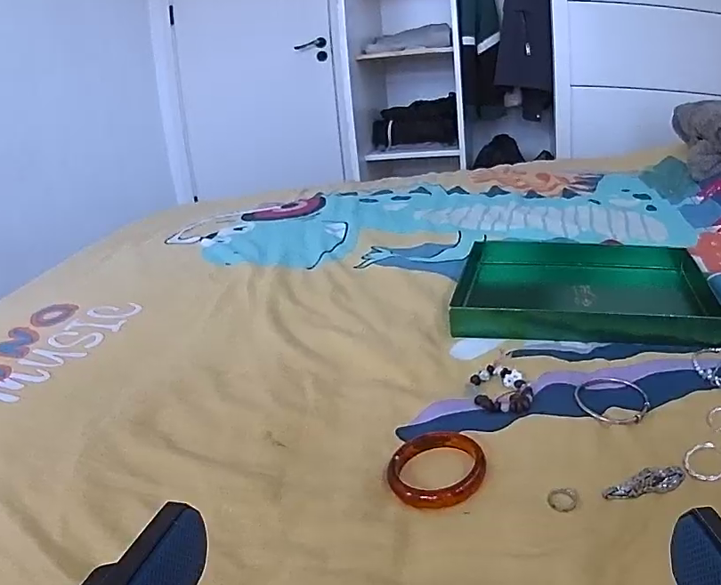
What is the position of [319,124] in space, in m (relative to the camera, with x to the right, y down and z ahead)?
(-0.203, -0.787, 2.495)

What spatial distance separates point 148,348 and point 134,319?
0.368ft

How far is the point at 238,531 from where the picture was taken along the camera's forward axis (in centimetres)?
36.3

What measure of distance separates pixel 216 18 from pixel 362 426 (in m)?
2.545

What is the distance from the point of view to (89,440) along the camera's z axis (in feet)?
1.539

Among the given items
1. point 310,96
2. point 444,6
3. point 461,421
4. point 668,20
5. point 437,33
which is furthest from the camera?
point 310,96

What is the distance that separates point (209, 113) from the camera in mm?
2614

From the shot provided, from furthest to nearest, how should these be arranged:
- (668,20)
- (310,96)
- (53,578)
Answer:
1. (310,96)
2. (668,20)
3. (53,578)

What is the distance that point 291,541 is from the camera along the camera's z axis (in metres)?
0.350

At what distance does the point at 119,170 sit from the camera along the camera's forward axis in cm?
239.5

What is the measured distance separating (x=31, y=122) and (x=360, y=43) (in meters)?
1.335

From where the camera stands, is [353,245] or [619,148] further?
[619,148]

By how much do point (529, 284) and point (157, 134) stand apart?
2486 millimetres

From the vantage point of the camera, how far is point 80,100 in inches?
82.67

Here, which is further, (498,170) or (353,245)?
(498,170)

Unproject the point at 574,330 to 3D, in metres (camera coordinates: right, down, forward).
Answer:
(0.219, 0.037, 0.532)

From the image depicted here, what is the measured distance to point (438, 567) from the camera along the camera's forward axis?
12.39 inches

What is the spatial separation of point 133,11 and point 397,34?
4.559ft

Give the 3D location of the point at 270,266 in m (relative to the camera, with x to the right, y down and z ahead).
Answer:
(-0.140, -0.041, 0.839)

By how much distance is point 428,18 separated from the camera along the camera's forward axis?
2.175m

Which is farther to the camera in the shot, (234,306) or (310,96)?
(310,96)

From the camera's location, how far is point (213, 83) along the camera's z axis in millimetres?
2546

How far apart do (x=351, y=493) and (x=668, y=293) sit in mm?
471
